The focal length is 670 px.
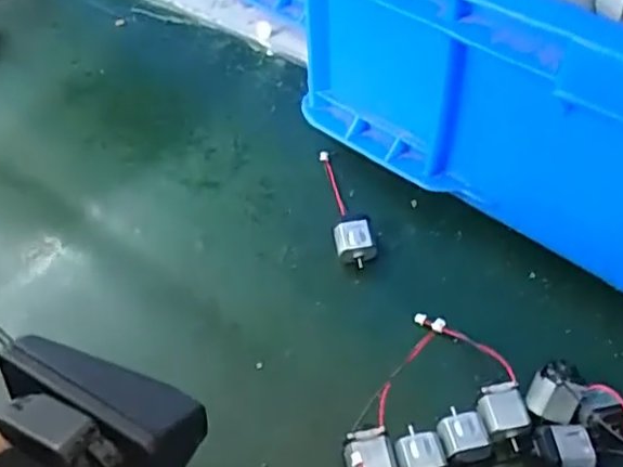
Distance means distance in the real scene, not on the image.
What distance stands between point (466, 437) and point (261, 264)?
13.6 cm

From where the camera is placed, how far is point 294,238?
361 mm

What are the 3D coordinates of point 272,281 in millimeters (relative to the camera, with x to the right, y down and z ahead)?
(-20, 24, 344)

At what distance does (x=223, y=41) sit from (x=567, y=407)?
0.33m

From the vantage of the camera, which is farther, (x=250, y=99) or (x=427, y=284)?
(x=250, y=99)

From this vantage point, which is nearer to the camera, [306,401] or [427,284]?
[306,401]

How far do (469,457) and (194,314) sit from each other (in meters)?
0.15

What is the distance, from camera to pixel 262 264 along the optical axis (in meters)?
0.35

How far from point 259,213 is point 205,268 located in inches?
1.73

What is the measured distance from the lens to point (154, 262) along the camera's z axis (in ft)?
1.19

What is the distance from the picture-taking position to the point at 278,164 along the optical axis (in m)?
0.40

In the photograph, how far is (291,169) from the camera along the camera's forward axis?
39.9 centimetres

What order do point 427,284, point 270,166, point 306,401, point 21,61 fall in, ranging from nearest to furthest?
point 306,401, point 427,284, point 270,166, point 21,61

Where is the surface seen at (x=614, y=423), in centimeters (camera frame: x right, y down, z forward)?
(12.1, 7.6, 26.5)

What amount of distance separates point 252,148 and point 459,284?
15.7cm

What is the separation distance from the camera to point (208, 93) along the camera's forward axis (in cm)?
44.3

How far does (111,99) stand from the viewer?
0.45m

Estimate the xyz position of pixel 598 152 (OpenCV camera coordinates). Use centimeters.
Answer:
(12.2, -3.4, 27.9)

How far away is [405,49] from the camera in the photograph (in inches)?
12.24

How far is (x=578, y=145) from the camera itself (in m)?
0.28

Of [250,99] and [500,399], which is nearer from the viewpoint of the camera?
[500,399]

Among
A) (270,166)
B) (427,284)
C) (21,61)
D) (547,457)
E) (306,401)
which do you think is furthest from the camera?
(21,61)

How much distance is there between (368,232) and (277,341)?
0.07 meters
